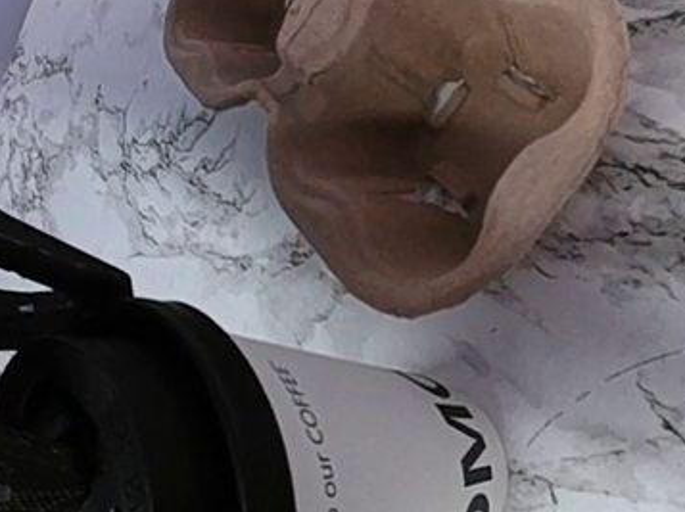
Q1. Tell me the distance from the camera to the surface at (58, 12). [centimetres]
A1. 50.0 cm.

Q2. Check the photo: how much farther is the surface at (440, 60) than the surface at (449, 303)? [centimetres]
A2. 5.4 cm.

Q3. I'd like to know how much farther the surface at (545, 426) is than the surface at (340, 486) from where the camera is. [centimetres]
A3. 6.5 cm.

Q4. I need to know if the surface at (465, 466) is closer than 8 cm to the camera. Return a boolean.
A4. False

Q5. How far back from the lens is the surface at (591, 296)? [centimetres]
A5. 17.6 cm.

